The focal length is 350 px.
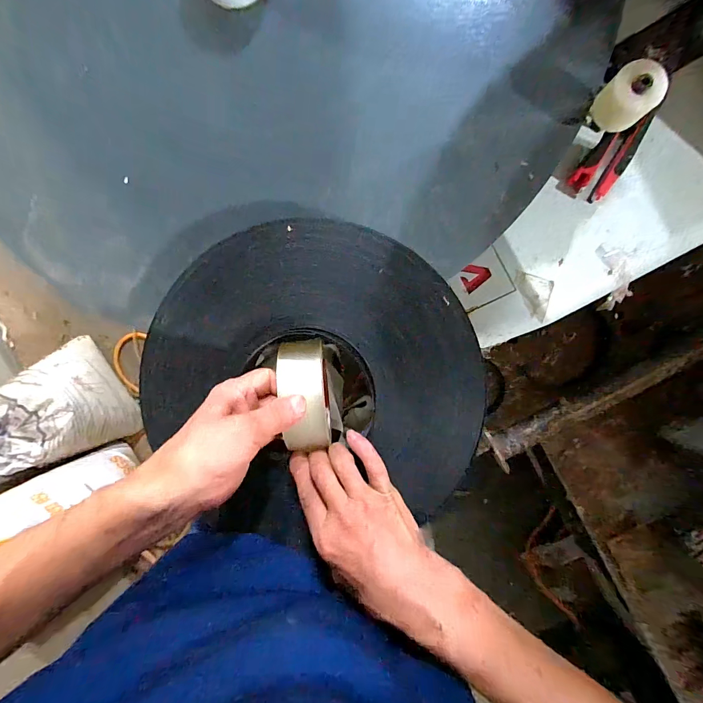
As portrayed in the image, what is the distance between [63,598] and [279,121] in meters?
0.440

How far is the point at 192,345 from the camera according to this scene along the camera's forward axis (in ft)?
1.127

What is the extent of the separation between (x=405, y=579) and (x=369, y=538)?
0.039 metres

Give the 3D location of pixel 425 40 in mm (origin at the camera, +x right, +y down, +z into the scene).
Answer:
(70, -294, 332)

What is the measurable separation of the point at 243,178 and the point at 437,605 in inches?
16.65

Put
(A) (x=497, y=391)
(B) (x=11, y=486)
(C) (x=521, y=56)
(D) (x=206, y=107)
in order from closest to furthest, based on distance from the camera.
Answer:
1. (C) (x=521, y=56)
2. (D) (x=206, y=107)
3. (A) (x=497, y=391)
4. (B) (x=11, y=486)

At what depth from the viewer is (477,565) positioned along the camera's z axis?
1.428 metres

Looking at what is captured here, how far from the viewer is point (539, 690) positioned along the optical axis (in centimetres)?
23.3

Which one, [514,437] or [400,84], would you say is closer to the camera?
[400,84]

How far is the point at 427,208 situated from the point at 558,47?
182mm

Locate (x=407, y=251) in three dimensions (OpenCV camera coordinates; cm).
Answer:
(5.1, -9.1, 31.9)

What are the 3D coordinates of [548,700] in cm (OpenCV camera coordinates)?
(13.1, 23.2, 23.3)

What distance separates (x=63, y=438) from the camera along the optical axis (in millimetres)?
1167

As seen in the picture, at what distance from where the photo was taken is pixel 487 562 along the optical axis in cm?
140.8

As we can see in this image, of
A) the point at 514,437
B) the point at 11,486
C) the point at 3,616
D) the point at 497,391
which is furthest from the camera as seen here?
the point at 11,486

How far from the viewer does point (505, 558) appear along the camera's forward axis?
1.358m

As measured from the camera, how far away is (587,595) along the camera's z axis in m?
1.108

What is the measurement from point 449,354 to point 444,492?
5.02 inches

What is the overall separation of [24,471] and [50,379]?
0.996ft

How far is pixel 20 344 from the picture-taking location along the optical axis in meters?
1.451

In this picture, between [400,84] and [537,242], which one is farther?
[537,242]

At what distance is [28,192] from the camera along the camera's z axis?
0.383 meters

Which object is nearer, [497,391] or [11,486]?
[497,391]
